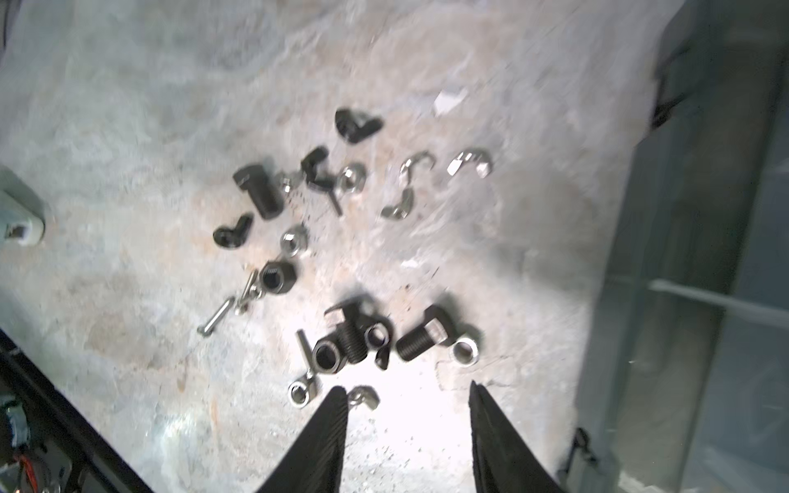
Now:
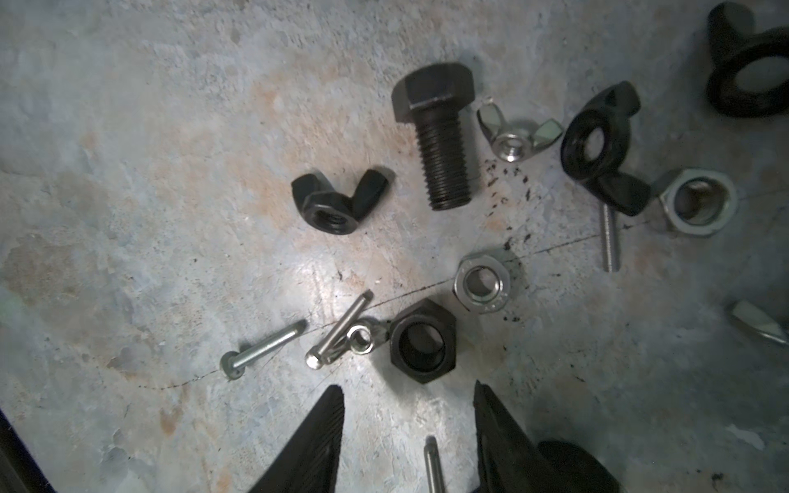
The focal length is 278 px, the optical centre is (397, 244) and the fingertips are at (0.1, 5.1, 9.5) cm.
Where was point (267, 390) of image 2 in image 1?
[224, 341]
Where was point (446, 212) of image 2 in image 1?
[276, 220]
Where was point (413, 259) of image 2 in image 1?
[270, 246]
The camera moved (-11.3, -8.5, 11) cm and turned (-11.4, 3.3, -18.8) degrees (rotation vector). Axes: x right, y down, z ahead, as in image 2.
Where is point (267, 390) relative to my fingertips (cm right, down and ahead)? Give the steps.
Same point in image 1: (224, 341)
Lens distortion: small
With the camera's turn undone = (224, 341) rotated by (11.4, -3.3, 18.8) degrees = (193, 223)
Parallax in y = 223 - 390 = -167 px
Pixels from centre = 223 - 244 = -21 px
Depth = (focal length × move down - pixels from centre × move ahead) / parallax = (278 × (-8.5) - (-21) × 11) / (-167) = (-2363 - (-231)) / (-167) = -2132 / (-167) = 12.8 cm
Right of the camera ≈ -6.0 cm
Down from the camera ≈ 6.3 cm
Offset = (right, down, depth) - fingertips = (-6.0, 6.3, 12.8) - (0.1, 5.1, 9.5) = (-6.1, 1.2, 3.3) cm
Between the fingers? no
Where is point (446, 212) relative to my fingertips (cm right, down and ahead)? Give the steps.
Same point in image 1: (276, 220)
Lens distortion: small
With the camera's turn undone = (276, 220) rotated by (11.4, -3.3, 18.8) degrees = (275, 118)
Parallax in x = 275 - 446 = -171 px
Pixels from centre = 275 - 397 = -122 px
Depth = (focal length × move right - pixels from centre × move ahead) / parallax = (278 × (-11.3) - (-122) × 11) / (-171) = (-3141.4 - (-1342)) / (-171) = -1799.4 / (-171) = 10.5 cm
Right of the camera = (x - centre x) × depth / focal length = (446 - 397) × 10.5 / 278 = 1.9 cm
Down from the camera = (y - centre y) × depth / focal length = (212 - 244) × 10.5 / 278 = -1.2 cm
Offset = (right, down, depth) - fingertips = (1.9, -1.2, 10.5) - (0.1, 5.1, 9.5) = (1.8, -6.3, 1.0) cm
Between the fingers? no
